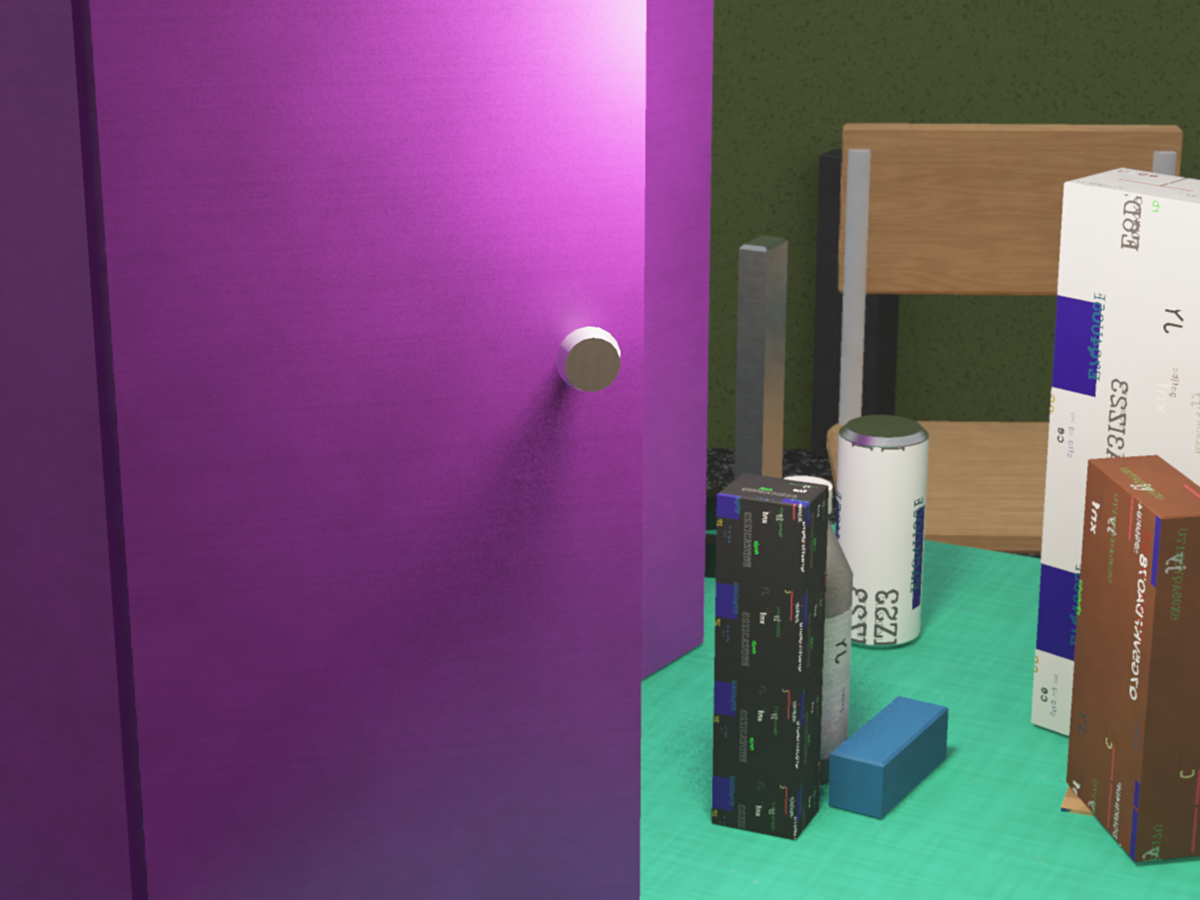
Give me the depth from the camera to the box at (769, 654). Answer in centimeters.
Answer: 116.4 centimeters
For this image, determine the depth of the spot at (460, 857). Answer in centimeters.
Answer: 108.2 centimeters
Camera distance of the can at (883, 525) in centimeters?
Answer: 139.3 centimeters
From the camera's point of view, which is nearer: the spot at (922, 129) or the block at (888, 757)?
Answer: the block at (888, 757)
